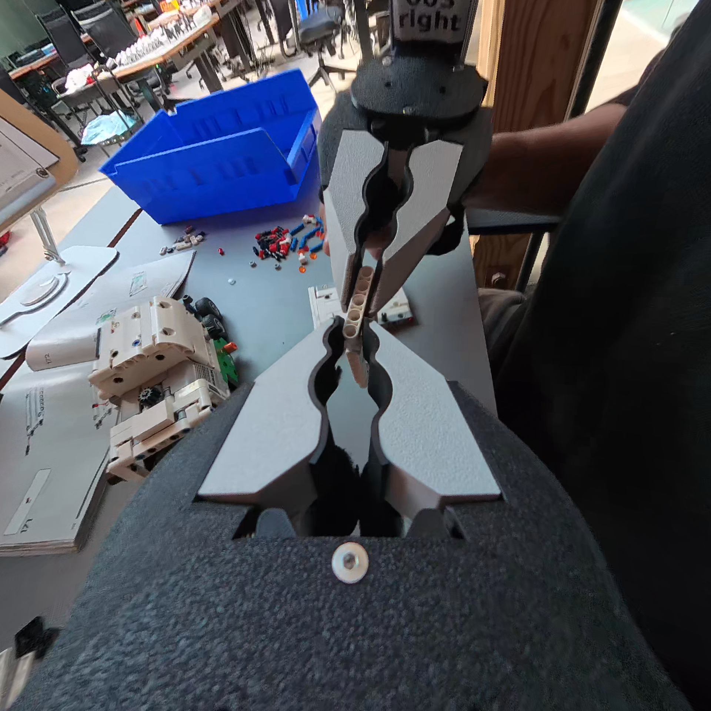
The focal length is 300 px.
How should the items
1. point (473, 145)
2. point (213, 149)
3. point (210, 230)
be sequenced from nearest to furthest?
point (473, 145) → point (213, 149) → point (210, 230)

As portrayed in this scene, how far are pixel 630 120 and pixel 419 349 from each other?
0.677 ft

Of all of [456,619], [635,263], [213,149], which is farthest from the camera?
[213,149]

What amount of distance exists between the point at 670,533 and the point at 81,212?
4.07 metres

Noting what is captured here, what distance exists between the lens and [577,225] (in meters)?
0.23

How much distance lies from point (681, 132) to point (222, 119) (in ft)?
2.12

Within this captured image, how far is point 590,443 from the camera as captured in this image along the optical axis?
7.78 inches

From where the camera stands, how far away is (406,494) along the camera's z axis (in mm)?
69

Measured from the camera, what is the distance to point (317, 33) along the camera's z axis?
92.52 inches

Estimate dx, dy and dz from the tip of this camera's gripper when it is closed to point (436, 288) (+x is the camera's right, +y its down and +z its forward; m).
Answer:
(0.082, -0.053, 0.147)

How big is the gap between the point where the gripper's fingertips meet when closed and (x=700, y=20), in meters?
0.25

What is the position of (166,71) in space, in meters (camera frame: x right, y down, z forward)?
(-1.579, -2.366, 2.486)

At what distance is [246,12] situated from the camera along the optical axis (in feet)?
13.97

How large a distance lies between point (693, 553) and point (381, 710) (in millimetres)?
192

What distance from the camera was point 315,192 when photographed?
459 millimetres

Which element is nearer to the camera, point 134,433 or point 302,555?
point 302,555

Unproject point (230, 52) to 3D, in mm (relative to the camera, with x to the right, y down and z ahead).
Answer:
(-1502, -3647, 3585)

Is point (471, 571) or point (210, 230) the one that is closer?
point (471, 571)

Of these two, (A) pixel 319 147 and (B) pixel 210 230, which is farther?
(B) pixel 210 230

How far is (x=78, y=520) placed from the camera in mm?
247

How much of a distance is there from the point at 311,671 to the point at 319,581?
0.033ft

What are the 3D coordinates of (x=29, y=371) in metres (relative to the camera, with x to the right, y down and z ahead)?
(-0.423, 0.021, 0.387)

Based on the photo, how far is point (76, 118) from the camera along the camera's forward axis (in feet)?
12.80

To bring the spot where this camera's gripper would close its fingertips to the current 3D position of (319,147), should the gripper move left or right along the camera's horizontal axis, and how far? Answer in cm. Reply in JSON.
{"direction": "left", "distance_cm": 1.9}

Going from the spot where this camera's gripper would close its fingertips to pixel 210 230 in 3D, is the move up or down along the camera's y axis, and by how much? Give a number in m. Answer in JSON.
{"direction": "up", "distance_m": 0.185}

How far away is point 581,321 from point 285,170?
0.40m

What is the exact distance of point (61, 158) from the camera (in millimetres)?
420
